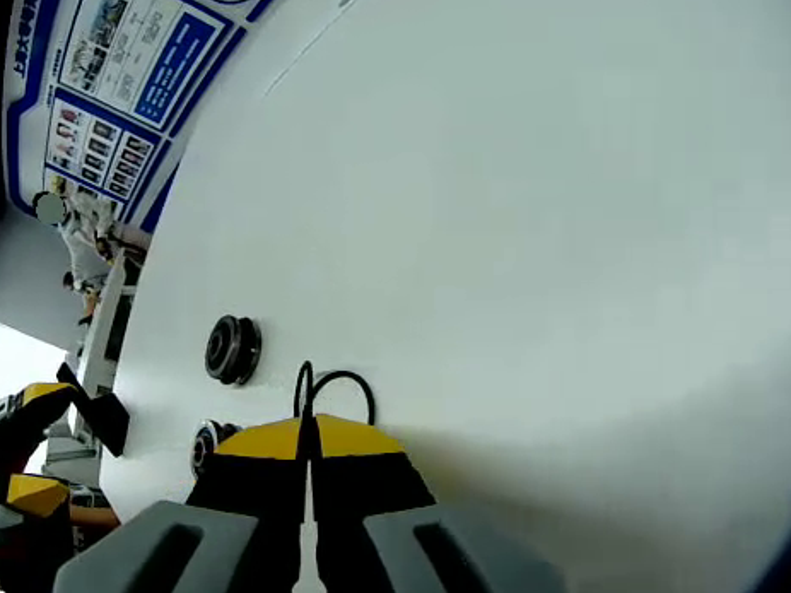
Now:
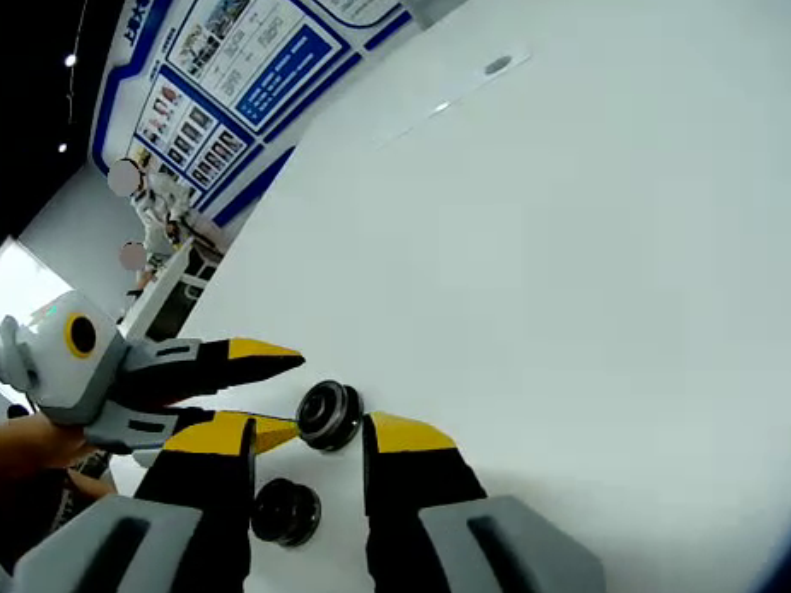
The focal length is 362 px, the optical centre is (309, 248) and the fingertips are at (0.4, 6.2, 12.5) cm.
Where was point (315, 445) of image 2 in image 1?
[225, 380]
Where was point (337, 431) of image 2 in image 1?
[237, 360]
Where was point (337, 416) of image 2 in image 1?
[233, 346]
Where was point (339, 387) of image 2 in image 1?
[232, 319]
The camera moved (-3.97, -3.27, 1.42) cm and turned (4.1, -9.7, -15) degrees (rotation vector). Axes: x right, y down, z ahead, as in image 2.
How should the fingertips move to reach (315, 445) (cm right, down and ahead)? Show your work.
Match in image 1: (225, 380)
Lens distortion: too large to triangulate
Estimated depth ≈ 18.8 cm
Right of the camera ≈ 0.3 cm
Down from the camera ≈ 11.4 cm
Offset = (right, down, depth) − fingertips = (0.3, 11.4, 18.8) − (0.4, 6.2, 12.5) = (-0.1, 5.2, 6.3) cm
Between the fingers? no
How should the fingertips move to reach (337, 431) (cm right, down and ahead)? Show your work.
Match in image 1: (237, 360)
Lens distortion: too large to triangulate
Estimated depth ≈ 18.3 cm
Right of the camera ≈ 1.5 cm
Down from the camera ≈ 10.2 cm
Offset = (right, down, depth) − fingertips = (1.5, 10.2, 18.3) − (0.4, 6.2, 12.5) = (1.1, 4.0, 5.8) cm
Between the fingers? no
